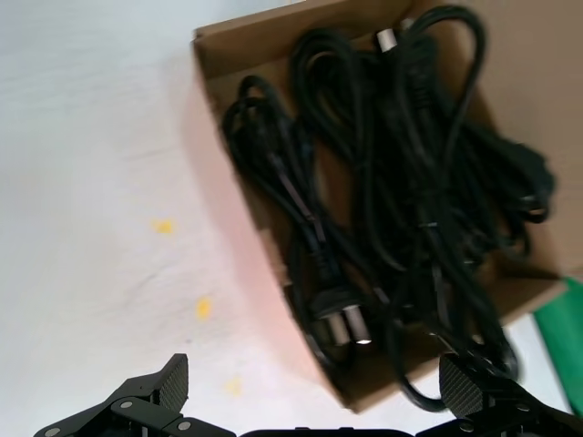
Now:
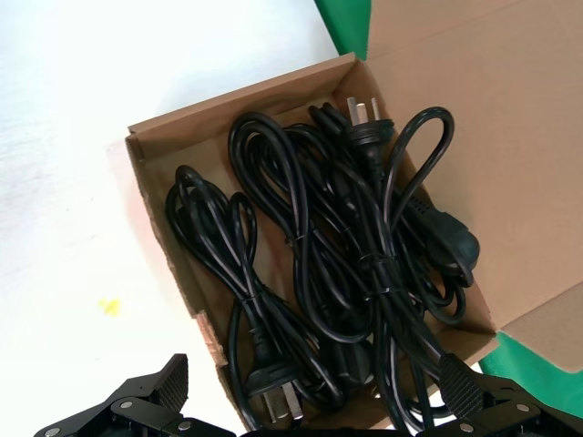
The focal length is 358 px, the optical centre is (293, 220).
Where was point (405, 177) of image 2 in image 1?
[474, 111]
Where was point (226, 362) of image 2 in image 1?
[290, 282]
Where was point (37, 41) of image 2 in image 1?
out of view
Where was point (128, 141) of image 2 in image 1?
[195, 45]
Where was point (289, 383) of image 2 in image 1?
[353, 307]
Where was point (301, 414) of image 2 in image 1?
[367, 338]
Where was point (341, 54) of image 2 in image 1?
out of view
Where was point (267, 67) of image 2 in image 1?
out of view
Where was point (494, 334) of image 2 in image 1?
[558, 279]
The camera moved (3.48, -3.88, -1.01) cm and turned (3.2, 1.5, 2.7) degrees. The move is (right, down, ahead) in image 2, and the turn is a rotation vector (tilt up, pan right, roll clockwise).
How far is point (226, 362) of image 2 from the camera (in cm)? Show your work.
Same point in image 1: (290, 282)
Lens distortion: small
Corrected for the turn = (290, 282) rotated by (-3.2, -1.5, -2.7) degrees = (284, 303)
Shift in y = 303 - 362 = -59 px
Pixels from centre = 303 - 220 = 83 px
Depth = (focal length · move down - pixels from centre · move ahead) / shift = (358 · (-3.88) - 83 · (-1.01)) / (-59) = (-1389.04 - (-83.83)) / (-59) = -1305.21 / (-59) = 22.1 cm
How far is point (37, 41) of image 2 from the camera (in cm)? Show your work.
Same point in image 1: out of view, so can't triangulate
Depth ≈ 26.6 cm
